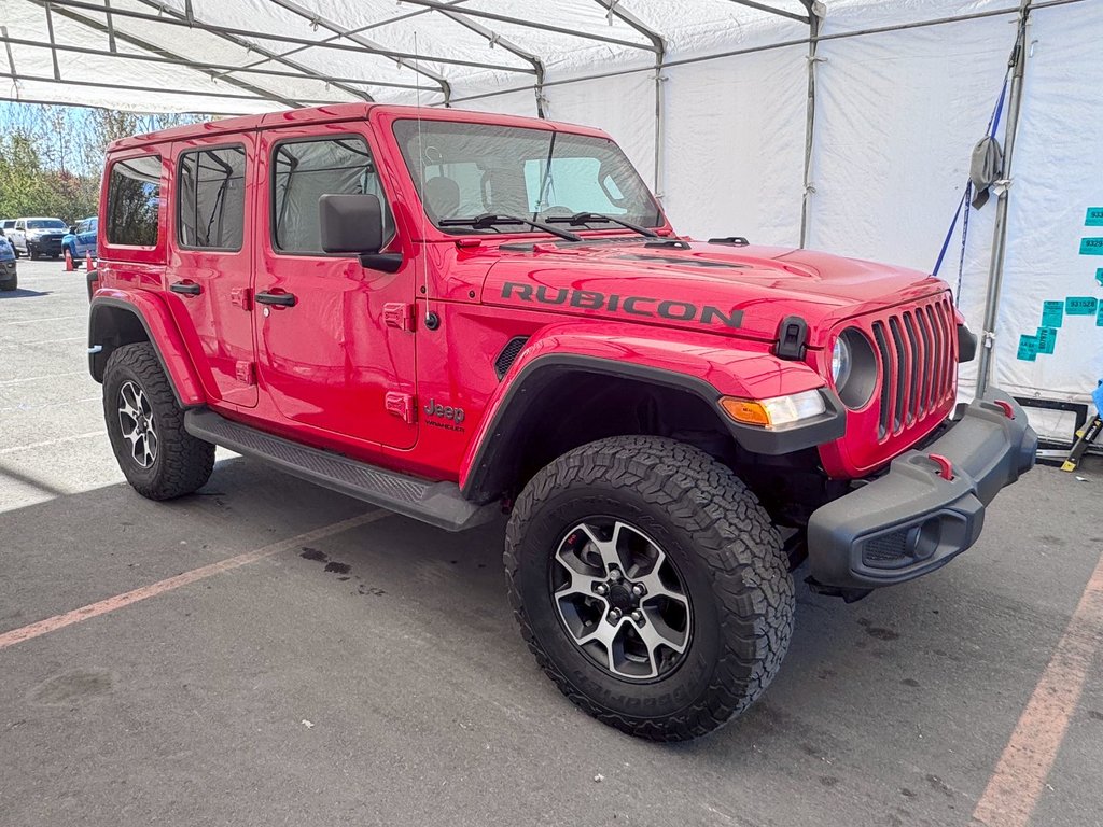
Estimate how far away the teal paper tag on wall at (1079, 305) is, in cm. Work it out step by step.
Endpoints: (1065, 305), (1098, 305)
True size ≈ 22.5 cm
Size in pixels = 1098 - 1065 = 33 px
Focal length ≈ 820 px
Distance = focal length * true size / size in pixels = 820 * 22.5 / 33 = 559.1 cm
